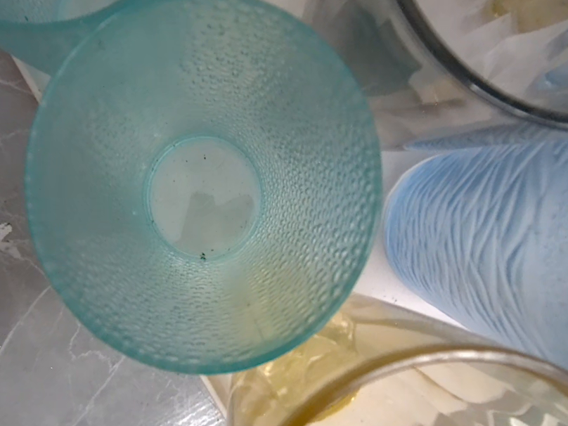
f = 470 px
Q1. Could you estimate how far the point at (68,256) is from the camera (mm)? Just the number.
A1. 100

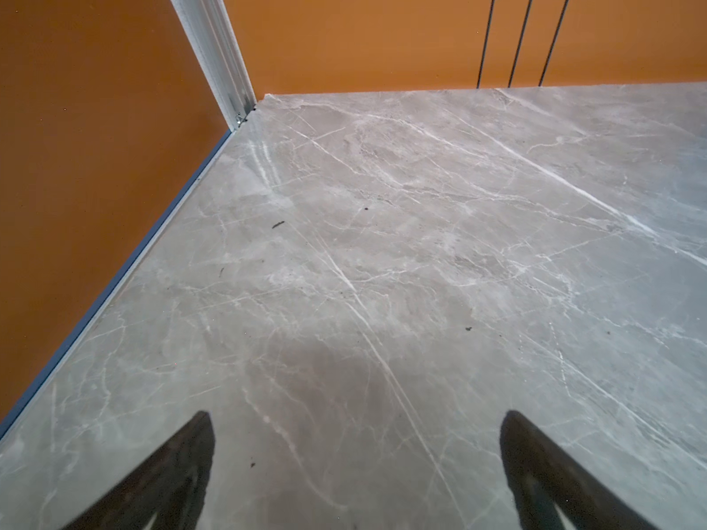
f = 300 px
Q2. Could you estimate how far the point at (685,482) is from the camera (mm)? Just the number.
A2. 132

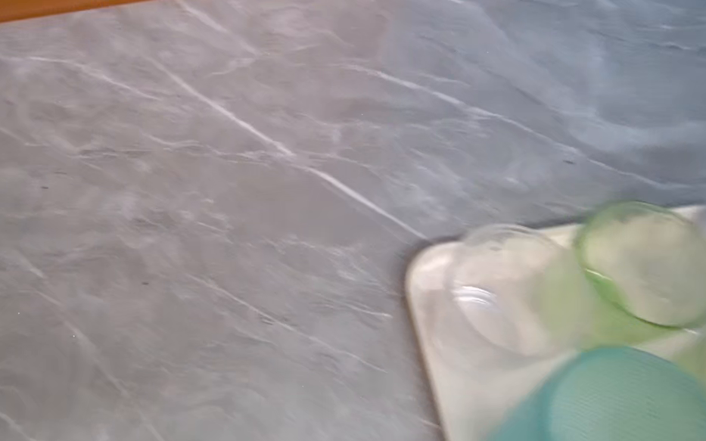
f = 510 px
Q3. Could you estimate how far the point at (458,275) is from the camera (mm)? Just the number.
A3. 382

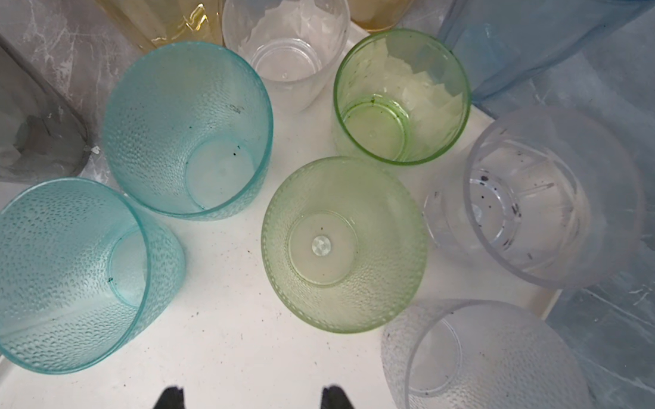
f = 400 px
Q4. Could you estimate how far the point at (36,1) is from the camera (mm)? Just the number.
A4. 289

